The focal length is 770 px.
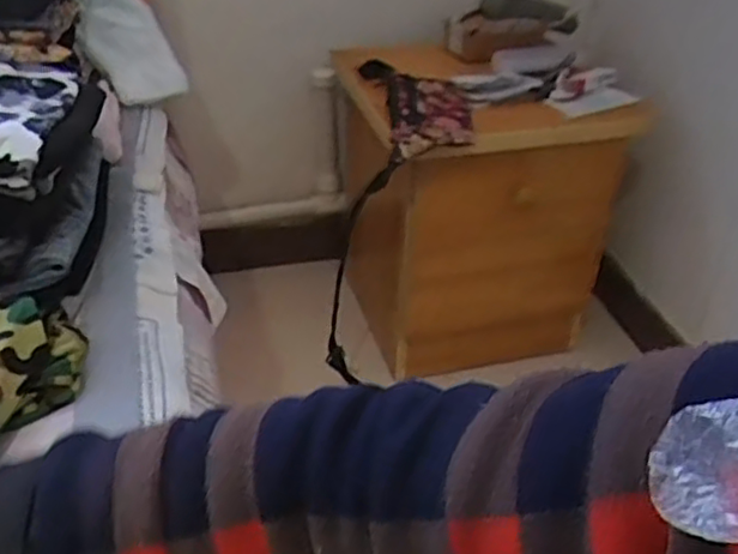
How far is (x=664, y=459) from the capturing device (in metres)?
0.196

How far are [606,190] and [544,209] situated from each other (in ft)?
0.404

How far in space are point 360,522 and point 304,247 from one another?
116.5 centimetres

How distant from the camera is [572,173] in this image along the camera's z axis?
113.4cm

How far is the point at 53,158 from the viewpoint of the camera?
67.8 centimetres

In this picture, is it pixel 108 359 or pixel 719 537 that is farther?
pixel 108 359

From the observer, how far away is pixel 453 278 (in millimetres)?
1174

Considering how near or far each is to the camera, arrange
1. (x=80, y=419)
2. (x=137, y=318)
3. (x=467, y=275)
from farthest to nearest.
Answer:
(x=467, y=275) > (x=137, y=318) > (x=80, y=419)

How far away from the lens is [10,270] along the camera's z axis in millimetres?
645

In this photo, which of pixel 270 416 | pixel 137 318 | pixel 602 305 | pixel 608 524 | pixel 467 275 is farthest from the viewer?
pixel 602 305

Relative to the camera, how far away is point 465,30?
1261 millimetres

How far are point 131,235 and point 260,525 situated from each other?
55.2 centimetres

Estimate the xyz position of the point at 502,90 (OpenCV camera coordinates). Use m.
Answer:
(0.198, -0.276, 1.136)

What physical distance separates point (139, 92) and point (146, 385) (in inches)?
23.80

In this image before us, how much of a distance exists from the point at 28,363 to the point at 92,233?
0.226 metres

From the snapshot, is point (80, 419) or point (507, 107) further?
point (507, 107)

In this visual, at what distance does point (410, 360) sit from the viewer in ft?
4.111

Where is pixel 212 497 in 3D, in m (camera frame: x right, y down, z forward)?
(-0.067, 0.095, 0.330)

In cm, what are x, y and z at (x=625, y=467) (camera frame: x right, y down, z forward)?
(7.9, 5.8, 23.5)

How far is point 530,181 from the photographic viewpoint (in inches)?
43.58

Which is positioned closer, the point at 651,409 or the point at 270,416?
the point at 651,409

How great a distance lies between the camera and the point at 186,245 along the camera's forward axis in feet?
2.908
